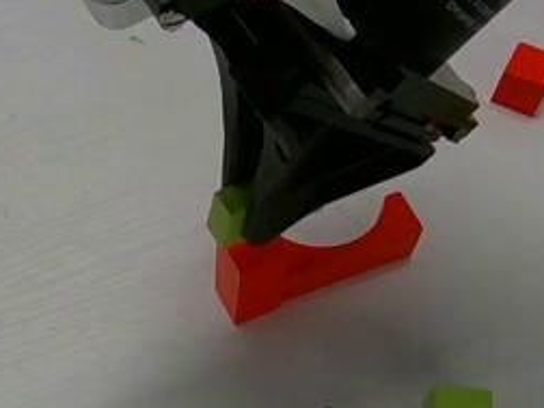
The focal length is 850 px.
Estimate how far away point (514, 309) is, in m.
0.416
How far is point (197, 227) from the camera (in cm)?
44.2
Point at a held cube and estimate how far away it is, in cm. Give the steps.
Position in the image: (227, 212)
Opposite edges: (222, 247), (230, 187)
Apparent span = √((230 − 222)² + (247 − 187)²) = 61 px
True span ≈ 2.5 cm
Depth = focal length × true span ÷ apparent span = 850 × 2.5 ÷ 61 = 34.8 cm
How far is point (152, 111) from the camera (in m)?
0.479
